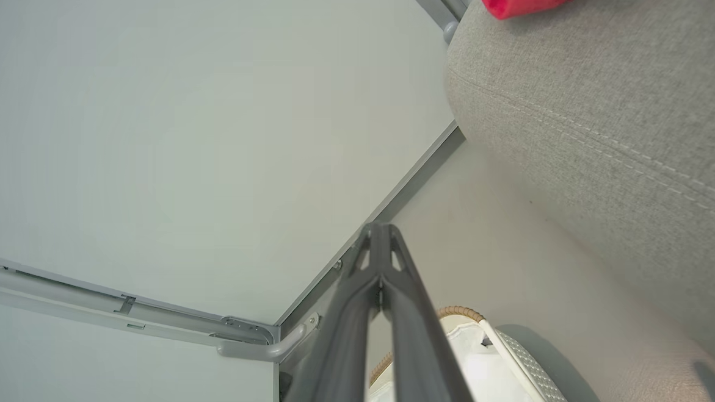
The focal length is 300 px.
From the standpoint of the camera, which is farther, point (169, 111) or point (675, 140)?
point (169, 111)

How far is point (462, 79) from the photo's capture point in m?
0.313

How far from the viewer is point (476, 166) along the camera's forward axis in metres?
0.683

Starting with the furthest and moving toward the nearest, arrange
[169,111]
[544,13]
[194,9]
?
[169,111], [194,9], [544,13]

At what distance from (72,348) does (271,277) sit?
17.07 inches

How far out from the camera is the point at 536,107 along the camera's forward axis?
0.214m

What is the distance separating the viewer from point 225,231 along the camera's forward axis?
0.743m

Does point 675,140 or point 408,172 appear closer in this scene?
point 675,140

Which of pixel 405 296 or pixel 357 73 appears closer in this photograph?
pixel 405 296

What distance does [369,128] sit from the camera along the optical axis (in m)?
0.664

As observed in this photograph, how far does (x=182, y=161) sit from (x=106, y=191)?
173mm

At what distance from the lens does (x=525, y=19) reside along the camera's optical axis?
0.761 ft

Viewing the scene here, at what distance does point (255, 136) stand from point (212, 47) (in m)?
0.173

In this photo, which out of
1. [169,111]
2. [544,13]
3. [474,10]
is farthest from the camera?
[169,111]

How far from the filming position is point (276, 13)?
1.704 ft

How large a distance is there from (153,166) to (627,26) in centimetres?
73.3

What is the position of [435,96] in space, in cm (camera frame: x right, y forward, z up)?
(17.0, 65.1, 22.8)

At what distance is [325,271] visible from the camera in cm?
88.8

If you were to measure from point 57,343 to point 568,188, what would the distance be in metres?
0.901

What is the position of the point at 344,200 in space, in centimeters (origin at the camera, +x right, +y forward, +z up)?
(-3.3, 75.9, 0.1)

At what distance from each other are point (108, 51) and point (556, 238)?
80.1 cm

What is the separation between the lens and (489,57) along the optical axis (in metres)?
0.268

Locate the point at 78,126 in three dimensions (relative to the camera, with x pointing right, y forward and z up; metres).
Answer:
(-0.511, 0.551, 0.137)
